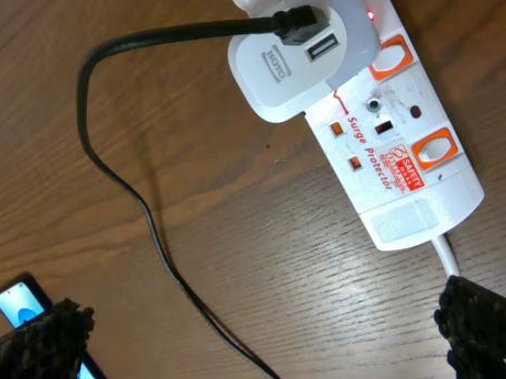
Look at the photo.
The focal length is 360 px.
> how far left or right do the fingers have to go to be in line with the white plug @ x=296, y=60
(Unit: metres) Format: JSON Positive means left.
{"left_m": -0.022}
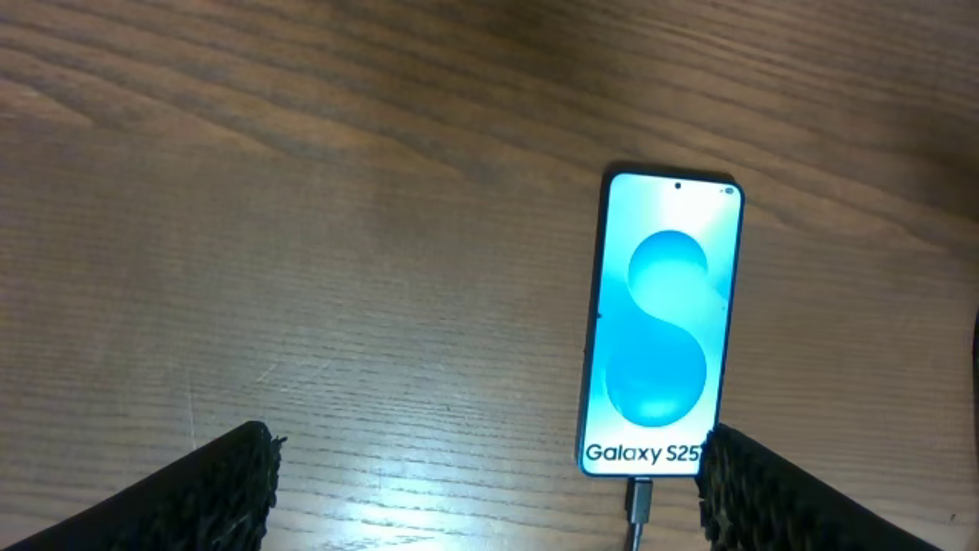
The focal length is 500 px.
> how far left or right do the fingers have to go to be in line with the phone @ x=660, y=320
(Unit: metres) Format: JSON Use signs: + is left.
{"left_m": -0.086}
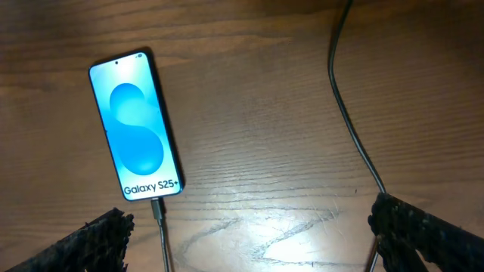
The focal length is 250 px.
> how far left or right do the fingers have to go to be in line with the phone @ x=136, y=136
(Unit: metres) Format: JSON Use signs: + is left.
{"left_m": 0.114}
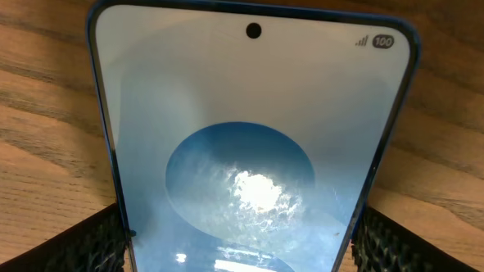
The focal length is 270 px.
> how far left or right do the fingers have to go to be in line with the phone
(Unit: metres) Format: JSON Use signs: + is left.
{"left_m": -0.003}
